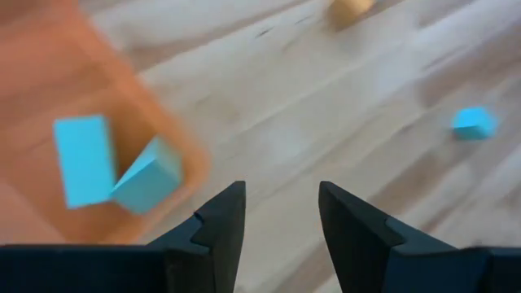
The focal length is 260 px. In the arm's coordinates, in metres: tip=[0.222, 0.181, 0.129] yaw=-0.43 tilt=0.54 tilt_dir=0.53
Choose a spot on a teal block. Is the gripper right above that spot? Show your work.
Teal block: at (82, 137)
Spot straight below the gripper: (223, 182)
Offset right in the image ≈ -0.106 m
Offset up in the image ≈ 0.034 m
Image right, in the arm's axes = (cos(yaw), sin(yaw)) = (cos(-0.43), sin(-0.43)) = (0.909, -0.417)
Image up, in the arm's axes = (-sin(yaw), cos(yaw)) = (0.417, 0.909)
Move = offset right × image right + offset up × image up = -0.106 × (0.909, -0.417) + 0.034 × (0.417, 0.909) = (-0.082, 0.075) m
Goal = tip + move = (0.222, 0.181) + (-0.082, 0.075) = (0.140, 0.256) m
Distance to move = √((-0.082)² + 0.075²) = 0.111 m
Lined up (within 0.02 m)? 0.111 ≥ 0.02, so no
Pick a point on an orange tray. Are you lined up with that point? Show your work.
Orange tray: at (67, 78)
Spot straight below the gripper: (223, 182)
Offset right in the image ≈ -0.128 m
Offset up in the image ≈ 0.084 m
Image right, in the arm's axes = (cos(yaw), sin(yaw)) = (cos(-0.43), sin(-0.43)) = (0.909, -0.417)
Image up, in the arm's axes = (-sin(yaw), cos(yaw)) = (0.417, 0.909)
Move = offset right × image right + offset up × image up = -0.128 × (0.909, -0.417) + 0.084 × (0.417, 0.909) = (-0.081, 0.130) m
Goal = tip + move = (0.222, 0.181) + (-0.081, 0.130) = (0.141, 0.311) m
Distance to move = √((-0.081)² + 0.130²) = 0.153 m
Lined up (within 0.02 m)? 0.153 ≥ 0.02, so no
